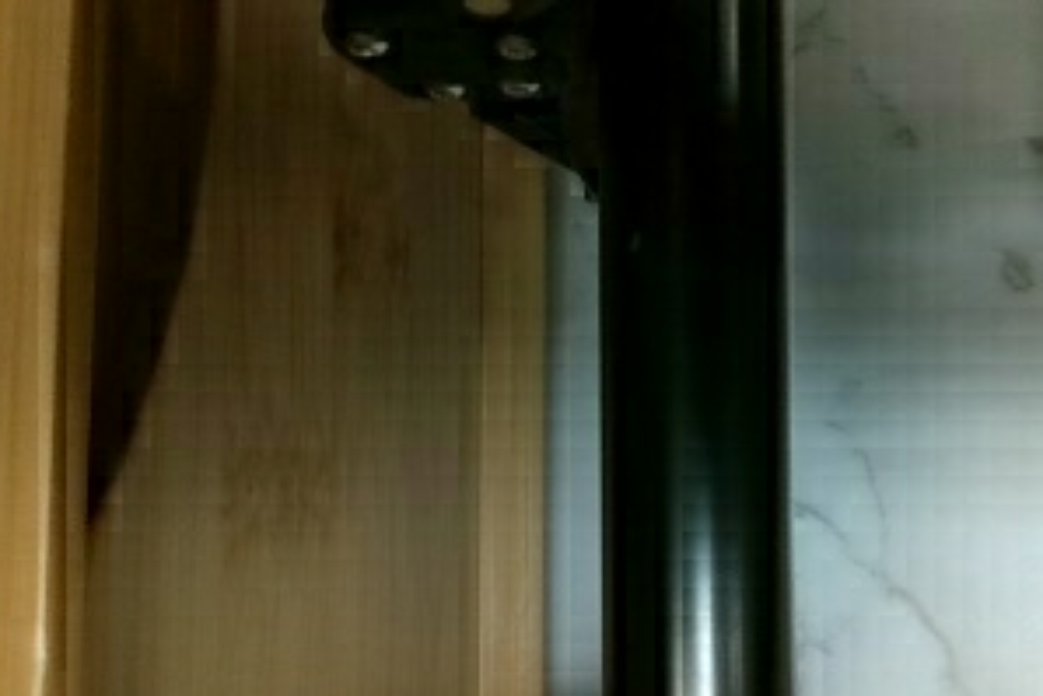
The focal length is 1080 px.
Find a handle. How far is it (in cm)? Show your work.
Location: (694, 456)
Edges: (605, 420), (787, 418)
Span in pixels = √((787 − 605)² + (420 − 418)²) = 182 px
Physical span ≈ 2.0 cm
Depth = focal length × physical span ÷ span in pixels = 1080 × 2.0 ÷ 182 = 11.9 cm
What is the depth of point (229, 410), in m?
0.12
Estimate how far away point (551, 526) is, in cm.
20.3
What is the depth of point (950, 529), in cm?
19.5
